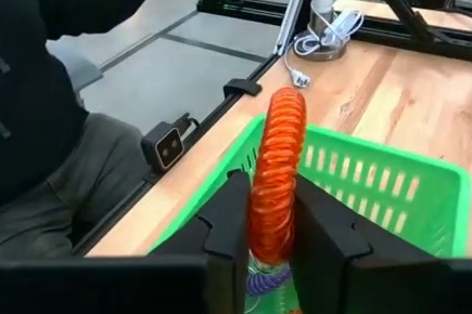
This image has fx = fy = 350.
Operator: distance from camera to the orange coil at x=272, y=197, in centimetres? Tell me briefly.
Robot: From the lens, the orange coil at x=272, y=197 is about 8.4 centimetres away.
